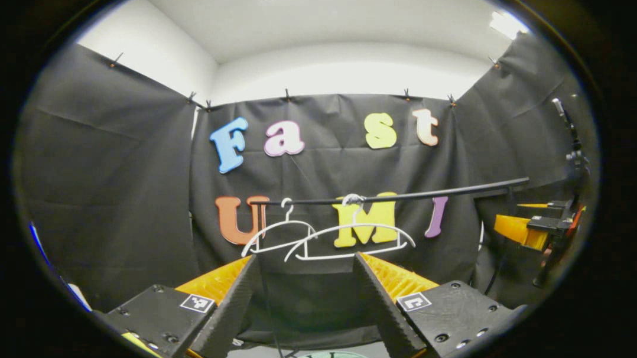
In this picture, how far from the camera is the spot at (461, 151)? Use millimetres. Looks like 835 millimetres.
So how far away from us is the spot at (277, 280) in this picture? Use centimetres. Around 83.5 centimetres.
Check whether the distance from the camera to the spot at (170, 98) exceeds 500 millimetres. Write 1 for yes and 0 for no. 1
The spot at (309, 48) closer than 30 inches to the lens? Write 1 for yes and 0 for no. 0
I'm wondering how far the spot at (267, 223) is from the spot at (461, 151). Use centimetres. Best guess: 114.8 centimetres.
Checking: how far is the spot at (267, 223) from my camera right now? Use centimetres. Maybe 89.8 centimetres.
